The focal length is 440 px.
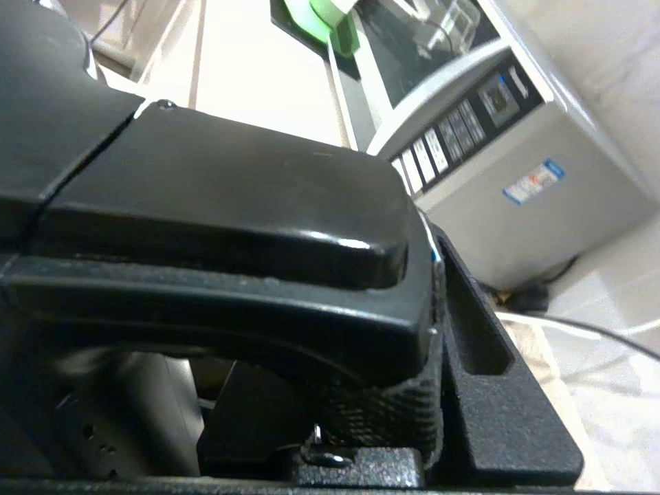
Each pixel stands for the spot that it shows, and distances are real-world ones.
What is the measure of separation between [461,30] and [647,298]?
447 millimetres

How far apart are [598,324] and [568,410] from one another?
5.50 inches

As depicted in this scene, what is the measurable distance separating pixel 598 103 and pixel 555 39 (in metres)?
0.176

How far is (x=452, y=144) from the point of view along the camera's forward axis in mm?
509

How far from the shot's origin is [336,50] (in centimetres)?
79.5

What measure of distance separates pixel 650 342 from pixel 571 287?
0.432 feet

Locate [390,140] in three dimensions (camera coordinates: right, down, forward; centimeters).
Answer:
(7.8, -13.5, 56.4)

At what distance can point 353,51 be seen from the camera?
75.1 centimetres

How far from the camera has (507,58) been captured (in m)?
0.481

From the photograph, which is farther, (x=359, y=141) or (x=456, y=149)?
(x=359, y=141)

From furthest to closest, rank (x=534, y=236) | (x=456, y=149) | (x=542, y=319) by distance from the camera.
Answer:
(x=542, y=319)
(x=534, y=236)
(x=456, y=149)

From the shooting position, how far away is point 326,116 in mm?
718

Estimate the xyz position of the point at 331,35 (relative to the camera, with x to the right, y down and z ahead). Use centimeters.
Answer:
(0.3, -39.2, 82.1)

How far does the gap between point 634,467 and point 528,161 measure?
1.492 feet

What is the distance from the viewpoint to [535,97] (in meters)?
0.444

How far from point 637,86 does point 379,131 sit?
0.448 m

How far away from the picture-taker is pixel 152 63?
1.191m

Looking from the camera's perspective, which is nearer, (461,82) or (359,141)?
(461,82)

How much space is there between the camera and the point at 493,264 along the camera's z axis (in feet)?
2.233

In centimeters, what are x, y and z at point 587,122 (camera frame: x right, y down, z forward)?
(29.1, -14.2, 49.7)

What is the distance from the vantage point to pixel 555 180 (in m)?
0.521

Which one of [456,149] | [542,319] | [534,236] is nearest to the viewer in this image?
[456,149]

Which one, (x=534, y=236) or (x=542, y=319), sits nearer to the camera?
(x=534, y=236)
